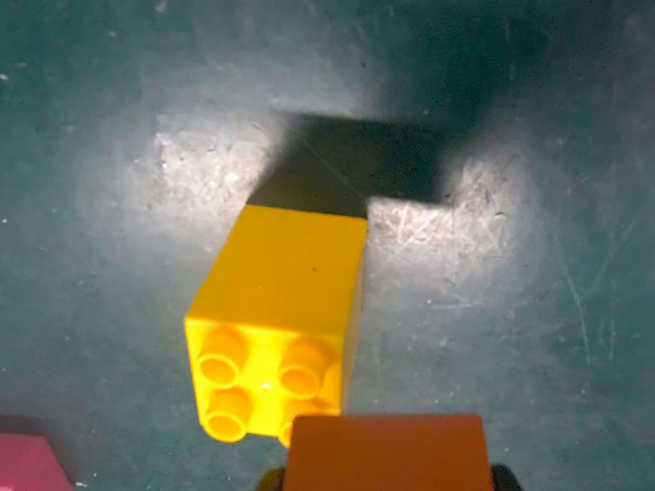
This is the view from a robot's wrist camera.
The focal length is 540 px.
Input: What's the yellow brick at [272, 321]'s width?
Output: approx. 3.4 centimetres
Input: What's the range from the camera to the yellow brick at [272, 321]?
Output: approx. 10.8 centimetres
